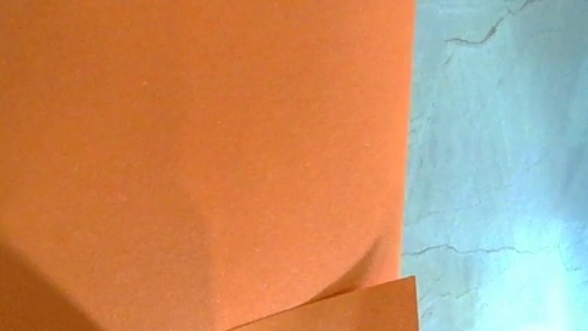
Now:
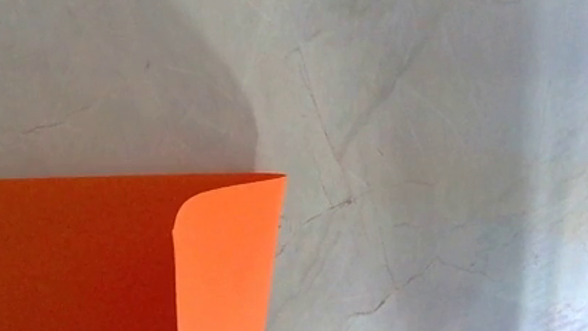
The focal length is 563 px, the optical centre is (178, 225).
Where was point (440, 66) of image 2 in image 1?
out of view
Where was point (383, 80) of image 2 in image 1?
out of view
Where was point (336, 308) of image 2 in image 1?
[424, 22]
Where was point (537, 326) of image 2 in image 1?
out of view
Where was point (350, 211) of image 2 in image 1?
out of view
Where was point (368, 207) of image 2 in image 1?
out of view
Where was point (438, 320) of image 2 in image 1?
[573, 80]
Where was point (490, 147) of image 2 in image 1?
out of view
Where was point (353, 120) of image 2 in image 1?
out of view
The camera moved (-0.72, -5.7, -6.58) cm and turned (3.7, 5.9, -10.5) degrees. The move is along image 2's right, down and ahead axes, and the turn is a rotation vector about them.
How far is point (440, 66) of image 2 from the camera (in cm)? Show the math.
Same point in image 1: out of view, so can't triangulate
Depth by eye ≈ 21.4 cm
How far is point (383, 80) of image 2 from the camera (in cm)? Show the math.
Same point in image 1: out of view, so can't triangulate
Depth by eye ≈ 18.9 cm
